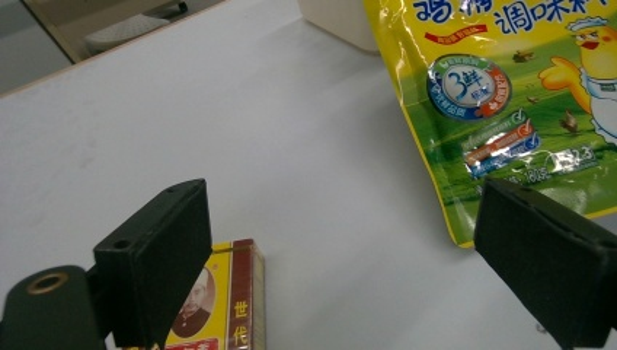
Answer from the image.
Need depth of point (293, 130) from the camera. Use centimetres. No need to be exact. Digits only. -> 25
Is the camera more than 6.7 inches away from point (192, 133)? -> Yep
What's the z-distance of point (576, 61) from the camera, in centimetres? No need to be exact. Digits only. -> 16
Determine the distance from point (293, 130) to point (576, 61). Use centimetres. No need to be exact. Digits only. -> 17
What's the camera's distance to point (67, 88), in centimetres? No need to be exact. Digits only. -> 34
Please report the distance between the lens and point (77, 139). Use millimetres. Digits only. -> 279
